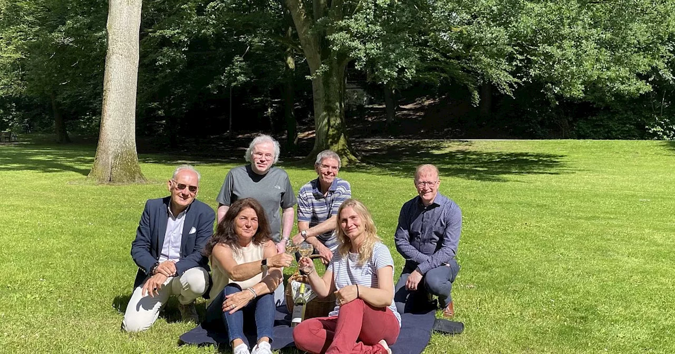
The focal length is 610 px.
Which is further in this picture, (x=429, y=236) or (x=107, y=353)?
(x=429, y=236)

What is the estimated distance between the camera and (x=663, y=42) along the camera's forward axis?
2661 centimetres

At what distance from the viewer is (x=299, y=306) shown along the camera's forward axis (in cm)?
470

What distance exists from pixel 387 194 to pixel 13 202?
7715mm

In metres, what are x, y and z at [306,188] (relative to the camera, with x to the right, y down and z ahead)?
(-0.28, 0.11, 5.62)

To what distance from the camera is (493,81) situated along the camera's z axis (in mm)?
18969

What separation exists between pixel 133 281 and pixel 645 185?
14.2 m

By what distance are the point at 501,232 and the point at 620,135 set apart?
25021mm

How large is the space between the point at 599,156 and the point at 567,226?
16029 millimetres

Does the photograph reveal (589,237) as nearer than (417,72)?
Yes

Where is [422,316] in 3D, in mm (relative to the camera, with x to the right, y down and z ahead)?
(682, 1124, 4918)

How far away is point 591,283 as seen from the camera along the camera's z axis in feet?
20.6

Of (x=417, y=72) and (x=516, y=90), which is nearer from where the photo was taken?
(x=417, y=72)

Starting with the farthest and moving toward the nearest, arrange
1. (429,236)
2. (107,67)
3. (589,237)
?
1. (107,67)
2. (589,237)
3. (429,236)

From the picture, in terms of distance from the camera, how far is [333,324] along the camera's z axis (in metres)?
4.13

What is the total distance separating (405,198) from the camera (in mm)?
12945

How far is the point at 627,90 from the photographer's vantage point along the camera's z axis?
20.8 metres

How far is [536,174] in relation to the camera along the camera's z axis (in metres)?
19.0

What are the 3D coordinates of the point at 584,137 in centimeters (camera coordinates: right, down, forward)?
(1310, -209, 3241)

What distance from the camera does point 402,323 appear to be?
4.73m

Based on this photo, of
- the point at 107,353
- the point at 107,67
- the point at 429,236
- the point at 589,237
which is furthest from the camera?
the point at 107,67

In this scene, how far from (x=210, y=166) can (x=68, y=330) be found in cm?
1730

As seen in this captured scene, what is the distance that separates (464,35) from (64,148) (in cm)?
2426
